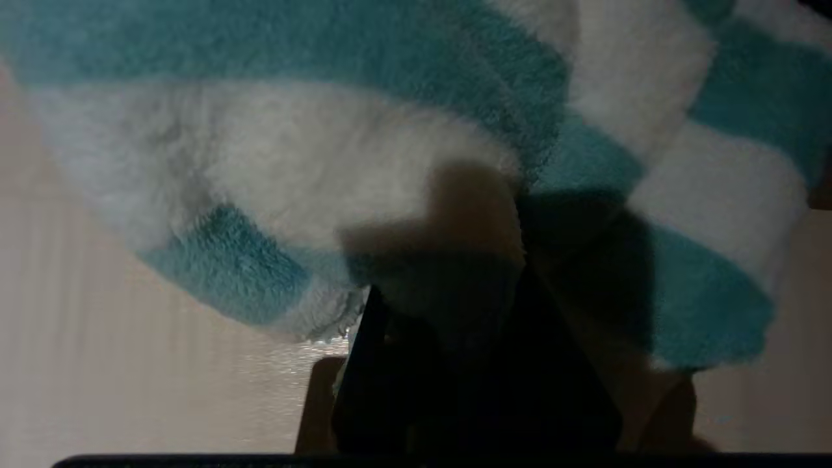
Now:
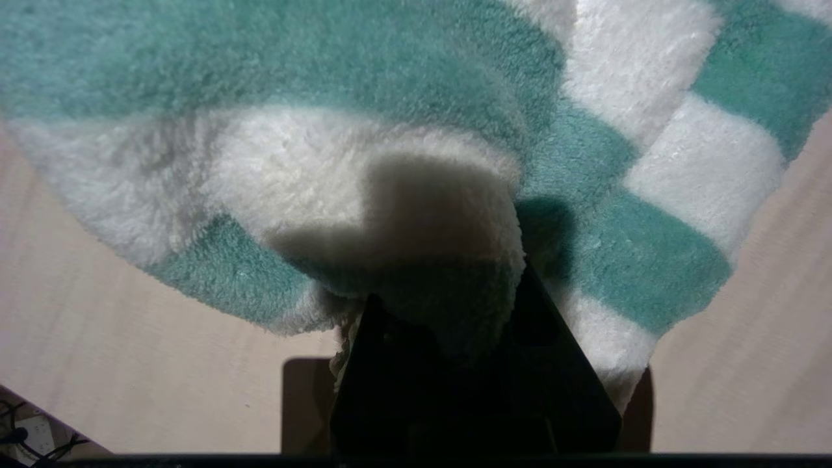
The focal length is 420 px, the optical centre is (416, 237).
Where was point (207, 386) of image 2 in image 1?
out of view
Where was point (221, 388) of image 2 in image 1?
out of view
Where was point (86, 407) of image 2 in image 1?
out of view
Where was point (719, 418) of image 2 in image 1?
out of view
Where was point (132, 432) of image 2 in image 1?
out of view
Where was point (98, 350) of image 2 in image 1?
out of view
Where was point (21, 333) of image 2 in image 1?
out of view
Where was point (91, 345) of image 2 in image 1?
out of view
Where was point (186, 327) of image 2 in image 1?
out of view
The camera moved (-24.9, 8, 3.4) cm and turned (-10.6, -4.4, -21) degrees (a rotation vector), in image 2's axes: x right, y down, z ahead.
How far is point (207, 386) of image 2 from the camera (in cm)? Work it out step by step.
Match in image 1: out of view, so can't triangulate
Estimated depth: about 17.3 cm
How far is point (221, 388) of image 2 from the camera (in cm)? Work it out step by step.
Match in image 1: out of view, so can't triangulate
Estimated depth: about 17.2 cm
